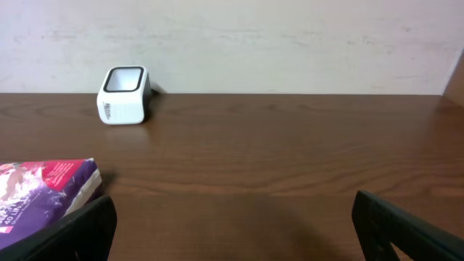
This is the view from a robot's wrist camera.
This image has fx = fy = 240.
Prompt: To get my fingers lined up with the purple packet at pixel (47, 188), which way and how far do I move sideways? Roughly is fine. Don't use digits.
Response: Left by eight inches.

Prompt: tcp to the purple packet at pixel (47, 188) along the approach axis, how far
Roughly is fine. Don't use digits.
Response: Five inches.

